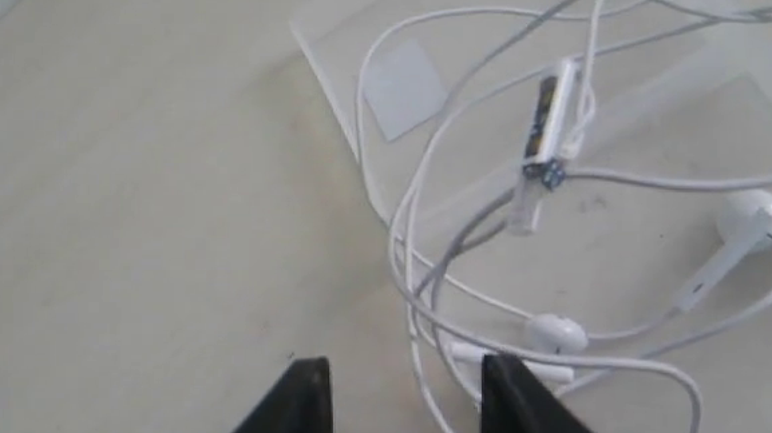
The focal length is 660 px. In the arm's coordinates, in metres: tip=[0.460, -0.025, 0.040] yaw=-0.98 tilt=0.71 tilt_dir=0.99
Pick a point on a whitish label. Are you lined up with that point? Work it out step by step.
Whitish label: pixel (406, 79)
Going straight down, the gripper lands at: (482, 411)
Error right in the image: about -0.024 m
Error up in the image: about 0.111 m
Image right, in the arm's axes = (cos(yaw), sin(yaw)) = (cos(-0.98), sin(-0.98)) = (0.557, -0.830)
Image up, in the arm's axes = (-sin(yaw), cos(yaw)) = (0.830, 0.557)
Move = error right * image right + error up * image up = -0.024 * (0.557, -0.830) + 0.111 * (0.830, 0.557) = (0.079, 0.082) m
Target = tip + move = (0.460, -0.025) + (0.079, 0.082) = (0.539, 0.057) m
Length of the move = sqrt(0.079^2 + 0.082^2) = 0.114 m
Lined up (within 0.02 m)? 0.114 >= 0.02, so no
